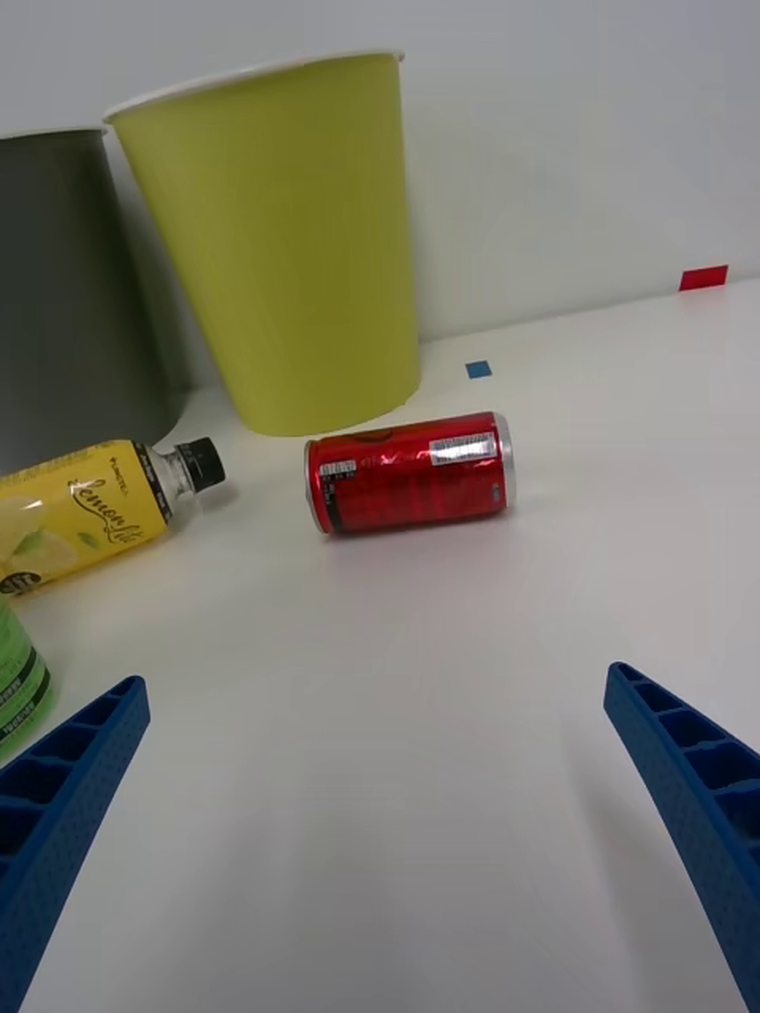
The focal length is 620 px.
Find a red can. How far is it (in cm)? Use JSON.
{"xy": [466, 466], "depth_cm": 30.7}
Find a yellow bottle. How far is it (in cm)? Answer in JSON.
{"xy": [56, 518], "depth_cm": 33.4}
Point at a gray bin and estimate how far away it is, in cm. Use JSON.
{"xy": [78, 342], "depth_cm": 44.3}
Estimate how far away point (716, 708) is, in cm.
21.1
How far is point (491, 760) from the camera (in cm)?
21.1
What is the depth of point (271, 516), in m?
0.381
